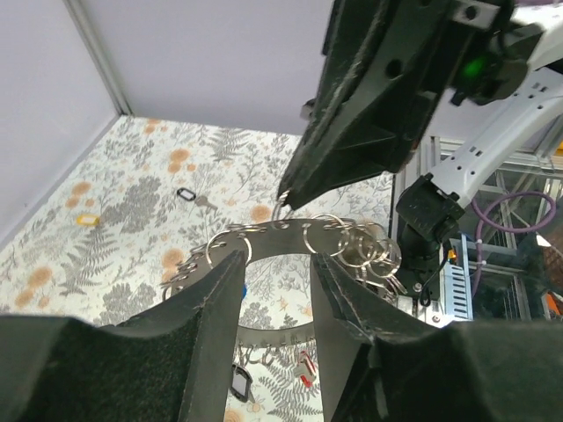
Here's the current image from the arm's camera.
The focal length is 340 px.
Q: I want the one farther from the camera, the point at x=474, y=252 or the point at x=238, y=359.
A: The point at x=474, y=252 is more distant.
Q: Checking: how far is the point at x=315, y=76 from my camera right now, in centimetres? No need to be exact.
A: Roughly 75 cm.
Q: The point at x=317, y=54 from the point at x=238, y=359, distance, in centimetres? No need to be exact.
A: About 60 cm, straight-line.
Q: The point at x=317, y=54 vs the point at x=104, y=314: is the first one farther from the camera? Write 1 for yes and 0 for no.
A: 1
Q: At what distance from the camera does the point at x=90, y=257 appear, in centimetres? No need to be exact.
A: 62 cm from the camera.
